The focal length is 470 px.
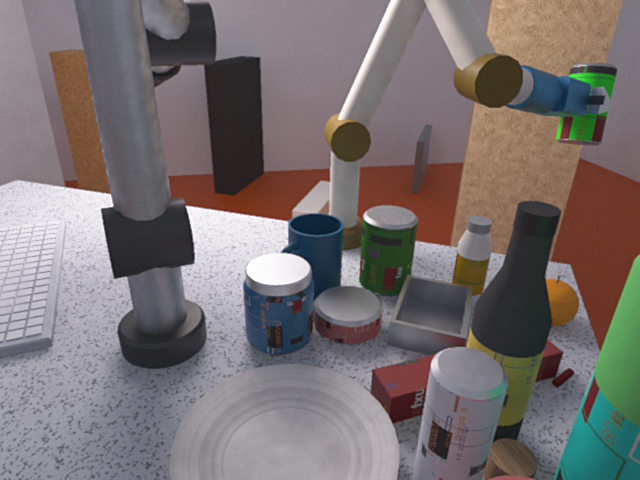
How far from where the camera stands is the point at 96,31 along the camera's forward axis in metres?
0.41

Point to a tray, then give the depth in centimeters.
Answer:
[431,312], 61.5 centimeters

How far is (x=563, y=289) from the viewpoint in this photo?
0.57 metres

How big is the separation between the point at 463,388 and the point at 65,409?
38.3 centimetres

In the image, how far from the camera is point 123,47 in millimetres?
416

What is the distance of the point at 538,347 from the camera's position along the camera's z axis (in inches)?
14.52

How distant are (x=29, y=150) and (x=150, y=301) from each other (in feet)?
4.61

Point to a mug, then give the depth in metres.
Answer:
(318,247), 0.600 metres

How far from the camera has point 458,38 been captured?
1.927 ft

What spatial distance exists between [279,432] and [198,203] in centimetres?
256.5

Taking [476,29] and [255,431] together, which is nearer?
[255,431]

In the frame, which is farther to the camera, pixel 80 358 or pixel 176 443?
pixel 80 358

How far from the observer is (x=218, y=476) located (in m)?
0.39

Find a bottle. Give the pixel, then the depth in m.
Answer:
(518, 311), 0.358 m

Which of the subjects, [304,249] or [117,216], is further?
[304,249]

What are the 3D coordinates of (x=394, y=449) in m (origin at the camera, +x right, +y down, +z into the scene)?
(0.064, 0.179, 0.399)

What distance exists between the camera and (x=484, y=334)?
14.89 inches

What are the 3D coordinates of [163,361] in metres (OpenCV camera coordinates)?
(-0.170, 0.132, 0.505)

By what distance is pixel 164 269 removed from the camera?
48.4cm

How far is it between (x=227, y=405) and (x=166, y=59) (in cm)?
40.0
